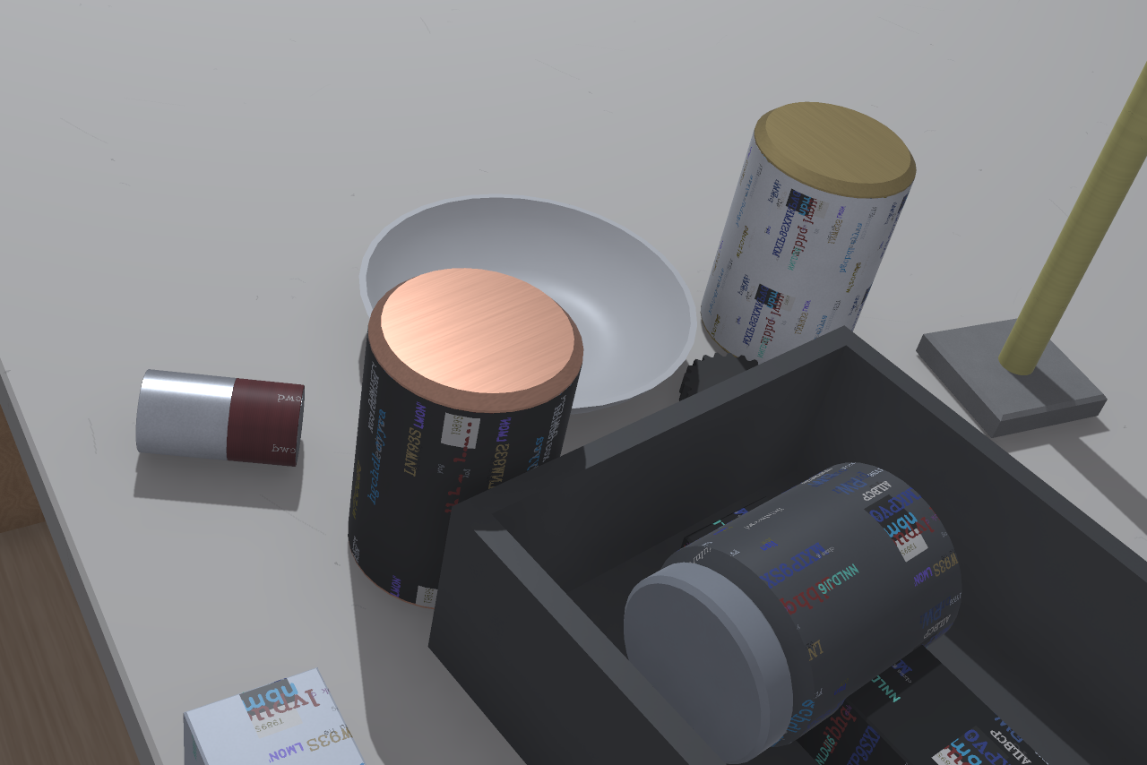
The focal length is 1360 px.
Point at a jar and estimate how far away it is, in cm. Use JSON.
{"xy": [793, 607], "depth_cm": 44.1}
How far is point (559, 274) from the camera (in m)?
0.665
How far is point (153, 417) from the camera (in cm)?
52.1
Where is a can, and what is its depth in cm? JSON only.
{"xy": [452, 413], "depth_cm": 44.0}
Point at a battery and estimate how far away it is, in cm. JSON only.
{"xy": [219, 417], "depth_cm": 52.5}
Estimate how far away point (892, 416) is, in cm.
54.5
